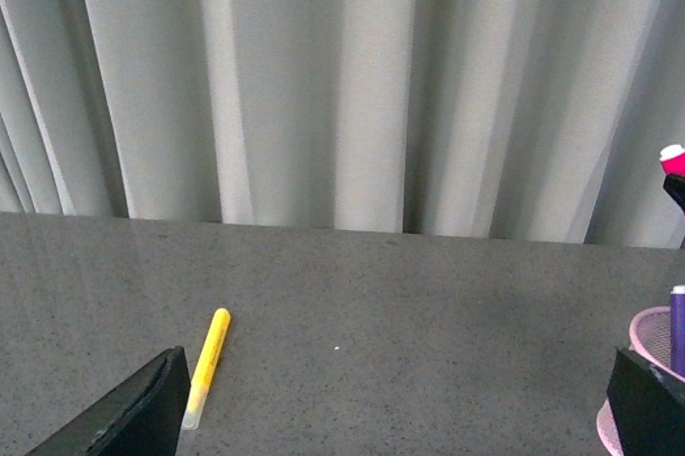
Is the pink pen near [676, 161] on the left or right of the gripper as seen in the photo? right
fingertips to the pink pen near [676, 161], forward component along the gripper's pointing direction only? ~19.5 cm
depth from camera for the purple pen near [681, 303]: ~36.8 cm
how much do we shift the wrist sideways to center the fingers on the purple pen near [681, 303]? right: 23.0 cm
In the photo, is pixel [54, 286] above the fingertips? yes
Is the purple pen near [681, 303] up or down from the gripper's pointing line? down
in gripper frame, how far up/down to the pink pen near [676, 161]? down: 2.6 cm
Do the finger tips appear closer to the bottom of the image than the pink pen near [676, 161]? yes
